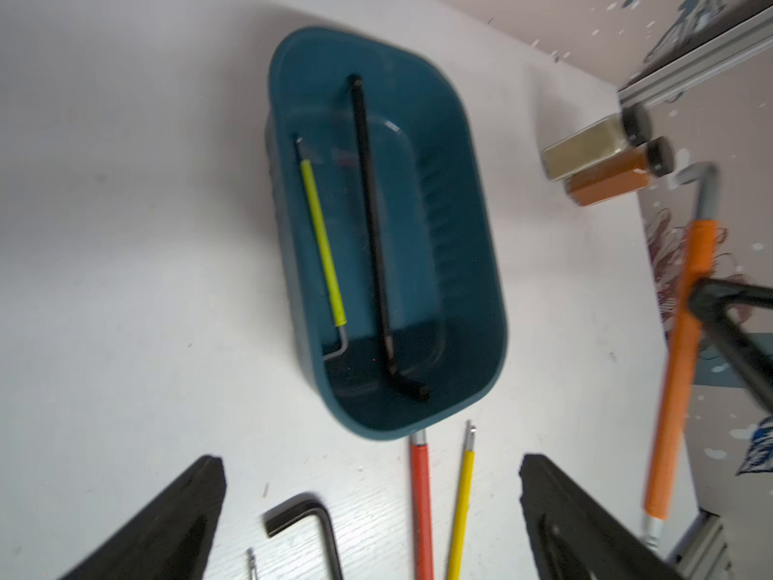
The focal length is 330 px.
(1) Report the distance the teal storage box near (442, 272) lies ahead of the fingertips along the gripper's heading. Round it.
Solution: About 21cm.
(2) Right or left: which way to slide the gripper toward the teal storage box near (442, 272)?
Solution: Confirmed: right.
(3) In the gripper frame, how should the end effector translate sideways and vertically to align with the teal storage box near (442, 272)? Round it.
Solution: It's 6cm to the right and 4cm down in the gripper's frame.
